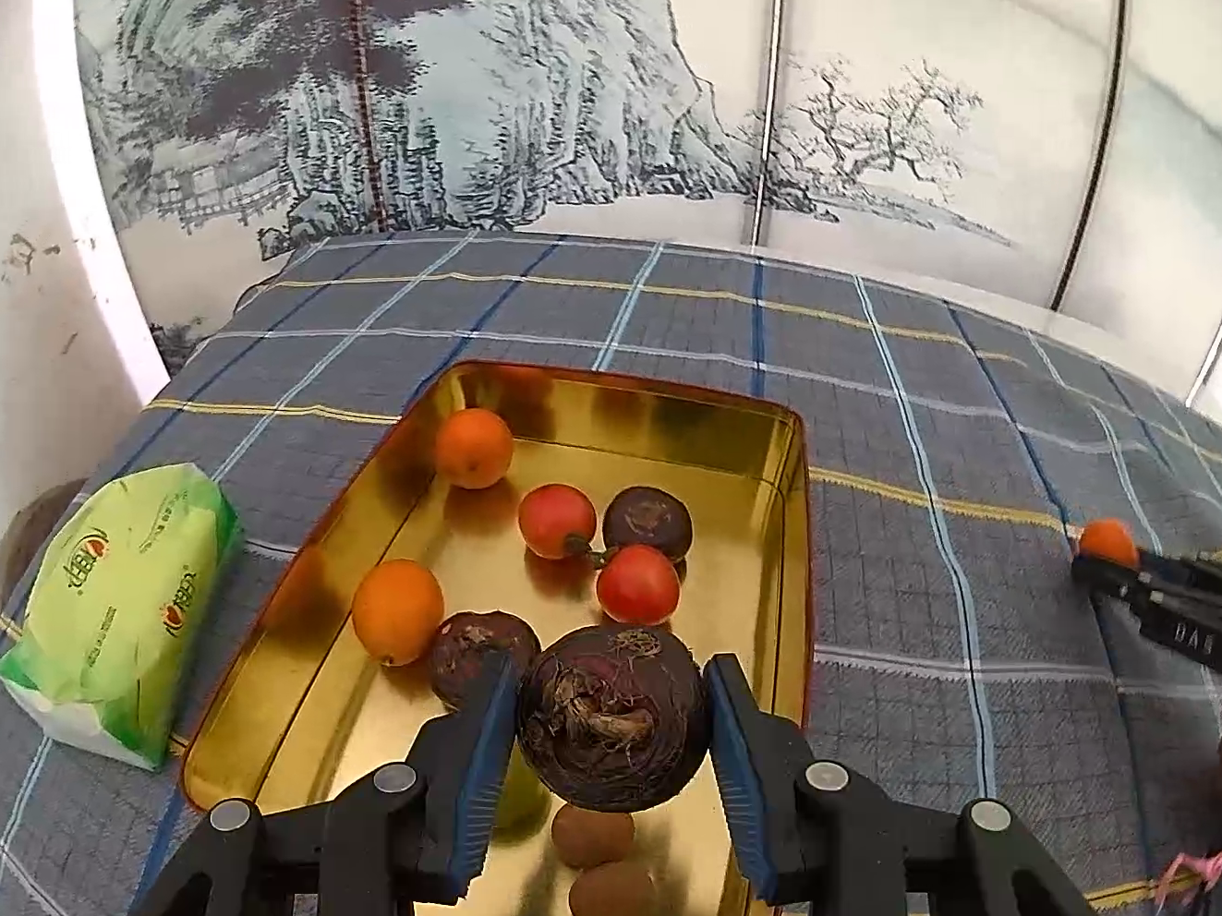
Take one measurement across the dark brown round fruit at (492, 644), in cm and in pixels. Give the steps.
True size ≈ 4.0 cm
Endpoints: (429, 673), (531, 627)
Size in the image = √((531 - 429)² + (673 - 627)²) = 112 px
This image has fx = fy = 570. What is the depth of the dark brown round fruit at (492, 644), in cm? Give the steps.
Distance from the camera = focal length · true size / size in the image = 570 · 4.0 / 112 = 20.4 cm
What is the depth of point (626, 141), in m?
0.580
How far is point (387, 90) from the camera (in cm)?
50.3
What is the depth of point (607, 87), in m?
0.527
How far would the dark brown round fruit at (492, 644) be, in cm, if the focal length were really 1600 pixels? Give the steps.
Distance from the camera = focal length · true size / size in the image = 1600 · 4.0 / 112 = 57.1 cm
